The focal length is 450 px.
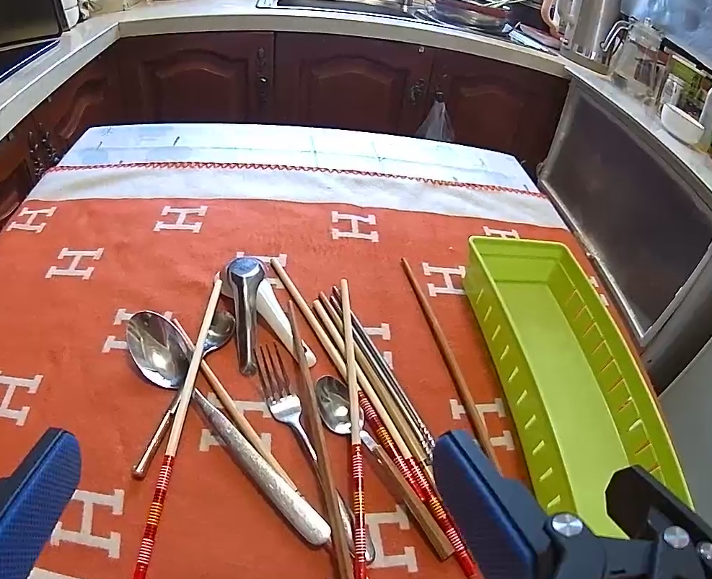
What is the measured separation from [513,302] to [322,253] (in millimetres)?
190

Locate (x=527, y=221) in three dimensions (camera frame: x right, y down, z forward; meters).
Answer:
(0.217, -0.083, 0.522)

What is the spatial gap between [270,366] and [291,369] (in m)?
0.015

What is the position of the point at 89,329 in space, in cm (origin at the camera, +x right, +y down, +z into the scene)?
(-20.6, 3.1, 30.0)

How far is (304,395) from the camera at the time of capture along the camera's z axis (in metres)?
0.299

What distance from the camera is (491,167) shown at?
24.40 inches

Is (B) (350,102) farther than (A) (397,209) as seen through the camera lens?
Yes

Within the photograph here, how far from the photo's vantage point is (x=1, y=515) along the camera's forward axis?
0.058m

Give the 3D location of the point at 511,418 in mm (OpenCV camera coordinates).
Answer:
(123, 95, 317)

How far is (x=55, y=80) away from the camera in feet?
1.681

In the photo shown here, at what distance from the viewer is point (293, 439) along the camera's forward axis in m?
0.276

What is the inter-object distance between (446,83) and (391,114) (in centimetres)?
15.9

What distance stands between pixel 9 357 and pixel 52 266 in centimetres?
10.7

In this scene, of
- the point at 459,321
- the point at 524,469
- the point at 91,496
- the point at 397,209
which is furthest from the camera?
the point at 397,209

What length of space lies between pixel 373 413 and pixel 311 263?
0.518 ft

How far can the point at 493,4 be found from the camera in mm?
1038

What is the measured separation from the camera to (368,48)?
90.0 cm

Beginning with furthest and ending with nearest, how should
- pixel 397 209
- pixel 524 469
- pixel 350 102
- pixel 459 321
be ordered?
pixel 350 102
pixel 397 209
pixel 459 321
pixel 524 469

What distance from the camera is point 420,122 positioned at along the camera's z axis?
1041 millimetres

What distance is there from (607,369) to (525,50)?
2.988 feet

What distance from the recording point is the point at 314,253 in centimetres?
41.0

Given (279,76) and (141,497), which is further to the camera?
(279,76)

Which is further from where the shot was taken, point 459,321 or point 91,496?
point 459,321
